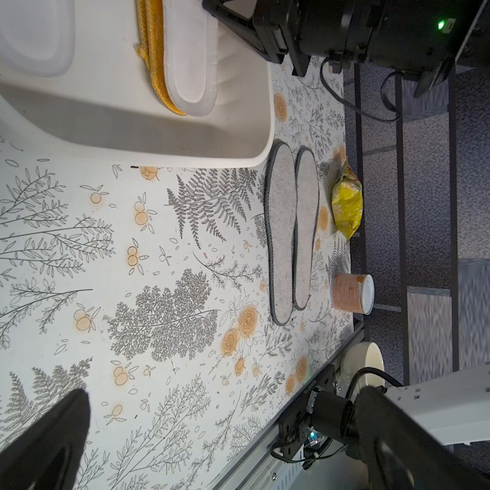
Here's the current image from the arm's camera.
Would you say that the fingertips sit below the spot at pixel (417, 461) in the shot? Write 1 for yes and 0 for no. 0.
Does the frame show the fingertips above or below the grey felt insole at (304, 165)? In the frame, the fingertips are below the grey felt insole at (304, 165).
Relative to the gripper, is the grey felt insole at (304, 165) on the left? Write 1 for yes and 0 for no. 0
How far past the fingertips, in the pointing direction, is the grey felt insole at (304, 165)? Looks like 412 mm.
